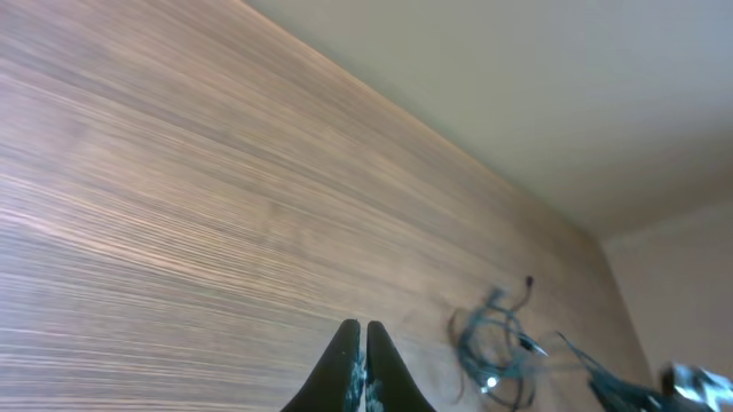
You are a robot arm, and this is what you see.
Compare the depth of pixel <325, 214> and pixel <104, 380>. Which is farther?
Pixel <325, 214>.
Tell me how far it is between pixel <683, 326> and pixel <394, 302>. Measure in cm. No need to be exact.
~80 centimetres.
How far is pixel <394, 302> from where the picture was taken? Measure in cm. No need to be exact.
~42 centimetres.
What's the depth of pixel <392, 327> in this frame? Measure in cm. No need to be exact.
~40 centimetres.
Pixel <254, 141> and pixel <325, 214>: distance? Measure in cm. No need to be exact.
~11 centimetres.
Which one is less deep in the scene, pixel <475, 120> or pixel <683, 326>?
Pixel <475, 120>.
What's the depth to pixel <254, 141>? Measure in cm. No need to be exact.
~39 centimetres.
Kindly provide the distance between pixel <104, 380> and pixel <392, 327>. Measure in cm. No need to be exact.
~26 centimetres.
